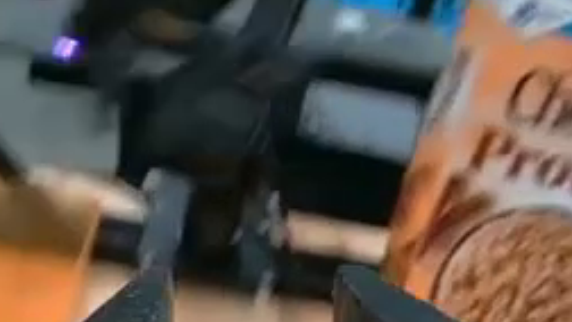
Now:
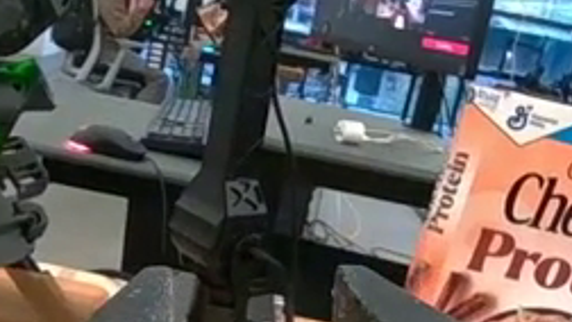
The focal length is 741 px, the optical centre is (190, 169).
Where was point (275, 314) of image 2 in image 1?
[271, 213]
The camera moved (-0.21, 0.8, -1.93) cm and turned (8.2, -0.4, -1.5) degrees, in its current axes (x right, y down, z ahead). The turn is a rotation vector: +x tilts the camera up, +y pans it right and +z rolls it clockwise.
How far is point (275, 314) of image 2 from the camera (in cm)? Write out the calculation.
In image 1: (271, 213)
Lens distortion: small
Corrected for the turn = (271, 213) rotated by (-8.2, 0.4, 1.5) degrees = (275, 323)
Disparity in y = 323 - 314 = 9 px, too small to triangulate
Depth ≈ 76.5 cm
